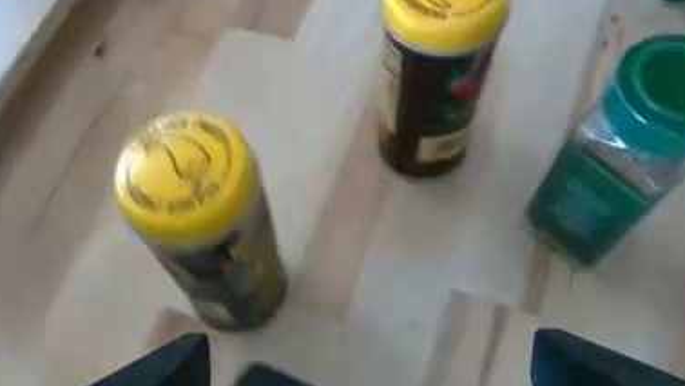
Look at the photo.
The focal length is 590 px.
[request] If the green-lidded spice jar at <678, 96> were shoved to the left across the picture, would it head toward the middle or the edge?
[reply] the middle
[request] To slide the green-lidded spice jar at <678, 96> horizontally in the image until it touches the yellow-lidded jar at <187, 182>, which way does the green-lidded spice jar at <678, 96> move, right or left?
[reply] left
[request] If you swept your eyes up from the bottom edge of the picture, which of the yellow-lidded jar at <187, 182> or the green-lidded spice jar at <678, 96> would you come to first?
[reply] the yellow-lidded jar
